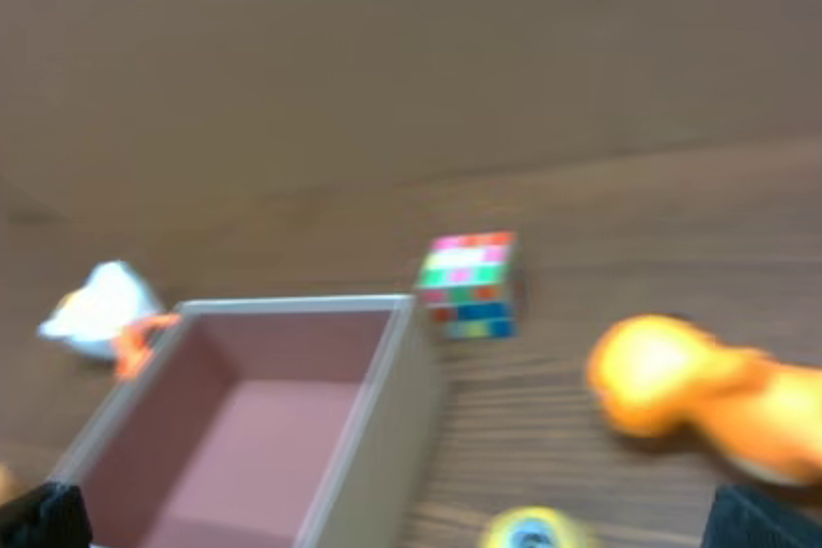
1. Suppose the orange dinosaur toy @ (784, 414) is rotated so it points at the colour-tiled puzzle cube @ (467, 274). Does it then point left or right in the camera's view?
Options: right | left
left
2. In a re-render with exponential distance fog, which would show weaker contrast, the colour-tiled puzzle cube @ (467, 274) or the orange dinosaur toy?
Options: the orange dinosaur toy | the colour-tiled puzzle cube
the colour-tiled puzzle cube
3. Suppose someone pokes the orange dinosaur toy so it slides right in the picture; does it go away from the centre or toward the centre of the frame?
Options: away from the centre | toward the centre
away from the centre
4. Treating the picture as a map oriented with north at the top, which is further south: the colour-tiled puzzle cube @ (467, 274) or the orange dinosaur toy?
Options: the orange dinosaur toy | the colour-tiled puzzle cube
the orange dinosaur toy
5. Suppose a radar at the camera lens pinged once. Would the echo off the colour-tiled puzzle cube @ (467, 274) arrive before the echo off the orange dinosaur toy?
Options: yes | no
no
